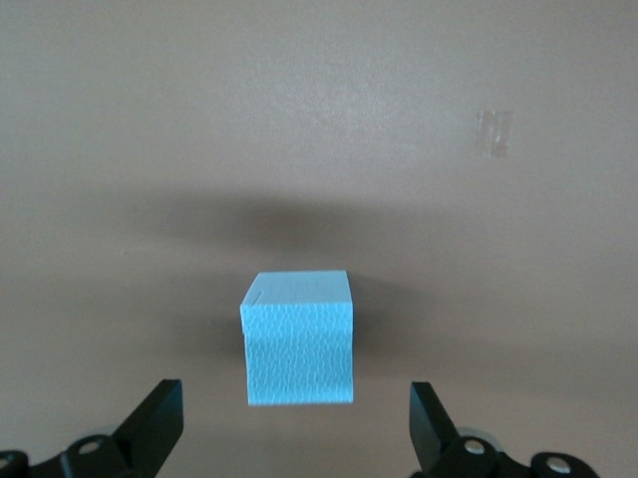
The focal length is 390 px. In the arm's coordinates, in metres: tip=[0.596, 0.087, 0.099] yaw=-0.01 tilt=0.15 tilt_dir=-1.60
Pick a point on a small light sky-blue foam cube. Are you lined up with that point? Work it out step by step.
Small light sky-blue foam cube: pixel (295, 313)
Going straight down, the gripper lands at: (302, 339)
Gap right in the picture: about -0.003 m
Gap up in the picture: about 0.015 m
Picture right, in the arm's axes = (cos(yaw), sin(yaw)) = (cos(-0.01), sin(-0.01)) = (1.000, -0.010)
Picture up, in the arm's axes = (-sin(yaw), cos(yaw)) = (0.010, 1.000)
Move = gap right * picture right + gap up * picture up = -0.003 * (1.000, -0.010) + 0.015 * (0.010, 1.000) = (-0.003, 0.015) m
Goal = tip + move = (0.596, 0.087) + (-0.003, 0.015) = (0.593, 0.102) m
Distance to move = sqrt((-0.003)^2 + 0.015^2) = 0.015 m
Lined up (within 0.02 m)? 0.015 < 0.02, so yes
